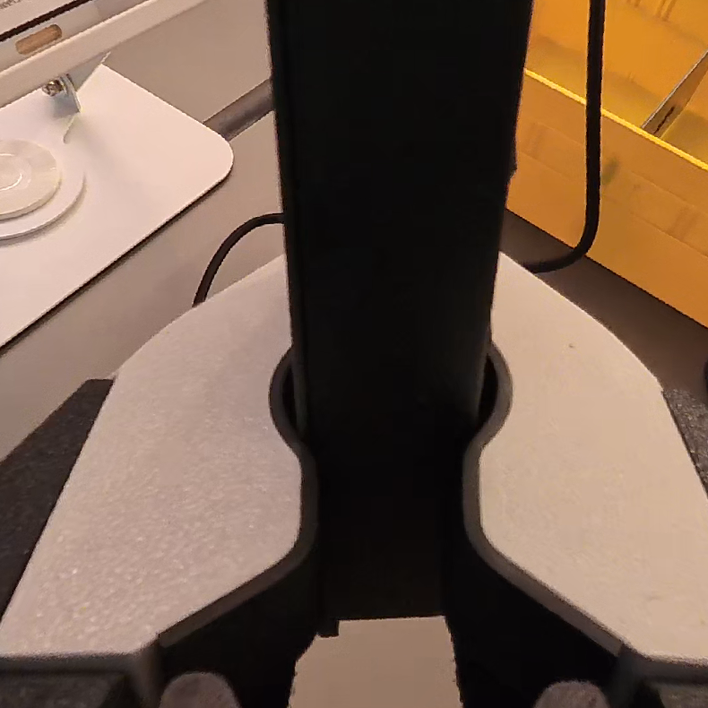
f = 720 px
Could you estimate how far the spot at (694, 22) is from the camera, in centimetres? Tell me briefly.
The range from the camera to the spot at (694, 22) is 47.3 centimetres.
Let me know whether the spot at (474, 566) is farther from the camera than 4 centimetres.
Yes.
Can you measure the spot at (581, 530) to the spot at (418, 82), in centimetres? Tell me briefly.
Measured in 3D, the distance from the spot at (581, 530) to the spot at (418, 82) is 4.8 centimetres.
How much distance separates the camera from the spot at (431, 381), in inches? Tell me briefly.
The spot at (431, 381) lies at roughly 3.2 inches from the camera.
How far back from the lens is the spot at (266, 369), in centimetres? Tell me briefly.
The distance between the lens and the spot at (266, 369) is 9.7 centimetres.
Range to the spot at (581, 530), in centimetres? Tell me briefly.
The estimated depth of the spot at (581, 530) from the camera is 7.5 centimetres.
